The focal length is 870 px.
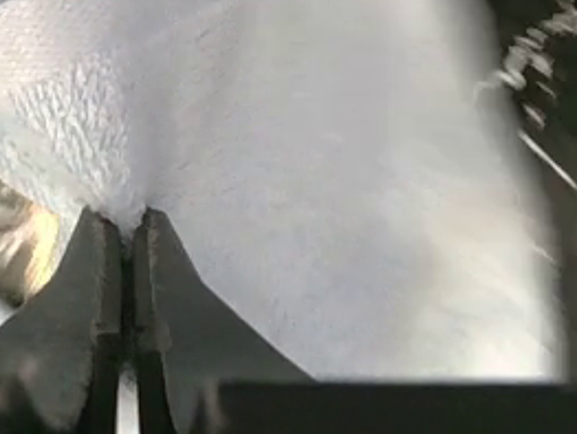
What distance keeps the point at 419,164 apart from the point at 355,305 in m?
0.041

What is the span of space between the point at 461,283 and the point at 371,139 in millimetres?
46

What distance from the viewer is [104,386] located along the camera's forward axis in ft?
0.261

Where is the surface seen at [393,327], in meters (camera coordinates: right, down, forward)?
(0.024, 0.026, 0.221)

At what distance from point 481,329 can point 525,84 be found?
0.214 ft

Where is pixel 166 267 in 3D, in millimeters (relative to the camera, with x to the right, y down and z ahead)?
(-16, 7, 112)

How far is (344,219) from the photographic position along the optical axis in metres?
0.210

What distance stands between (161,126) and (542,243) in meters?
0.132

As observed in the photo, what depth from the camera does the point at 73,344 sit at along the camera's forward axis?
0.284 feet

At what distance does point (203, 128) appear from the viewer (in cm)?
16.5

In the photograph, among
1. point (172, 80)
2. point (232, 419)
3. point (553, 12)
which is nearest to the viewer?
point (232, 419)

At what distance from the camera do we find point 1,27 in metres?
0.144

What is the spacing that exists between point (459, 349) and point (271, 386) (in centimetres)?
20.4

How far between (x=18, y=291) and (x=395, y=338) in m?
0.113

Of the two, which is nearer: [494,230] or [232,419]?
[232,419]

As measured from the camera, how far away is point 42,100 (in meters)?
0.144

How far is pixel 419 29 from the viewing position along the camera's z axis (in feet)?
0.747

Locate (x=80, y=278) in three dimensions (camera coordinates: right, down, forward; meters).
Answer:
(-0.026, 0.008, 0.107)

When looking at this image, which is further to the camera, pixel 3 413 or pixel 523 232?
pixel 523 232

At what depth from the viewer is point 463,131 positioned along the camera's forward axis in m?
0.235

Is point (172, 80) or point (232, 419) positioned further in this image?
point (172, 80)

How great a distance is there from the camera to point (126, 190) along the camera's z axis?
0.147m

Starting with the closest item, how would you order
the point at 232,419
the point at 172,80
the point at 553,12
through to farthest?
the point at 232,419 < the point at 172,80 < the point at 553,12
